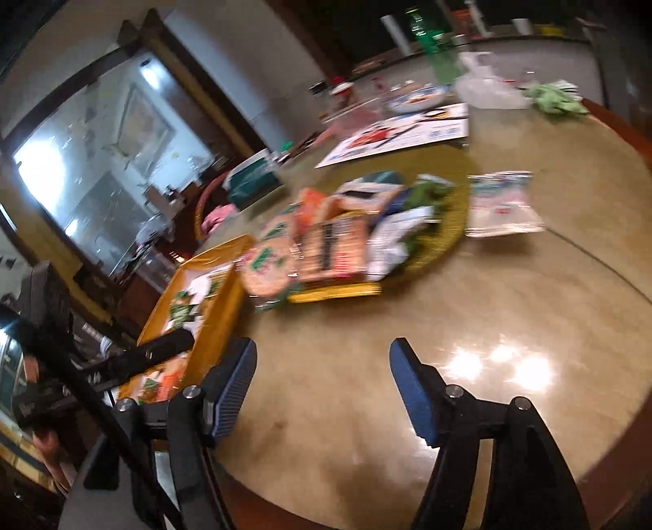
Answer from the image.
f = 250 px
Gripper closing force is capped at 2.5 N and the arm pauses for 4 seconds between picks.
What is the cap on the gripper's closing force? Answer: 2.5 N
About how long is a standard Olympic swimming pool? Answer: 50 metres
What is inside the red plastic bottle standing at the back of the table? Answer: The plastic bottle at the back is green, not red, and its contents can't be made out.
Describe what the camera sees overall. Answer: A tilted, wide-angle view shows a shiny beige table with a rounded edge, holding a pile of packaged items and an orange-yellow tray with more packets. Two dark gripper jaws with blue pads reach in from the bottom. A large mirror or glass panel and other room furnishings appear at the left.
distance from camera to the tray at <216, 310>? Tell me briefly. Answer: Around 0.269 m.
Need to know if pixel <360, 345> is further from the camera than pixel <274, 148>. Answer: nope
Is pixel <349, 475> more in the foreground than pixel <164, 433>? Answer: nope
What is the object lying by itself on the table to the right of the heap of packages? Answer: A small, shiny plastic packet
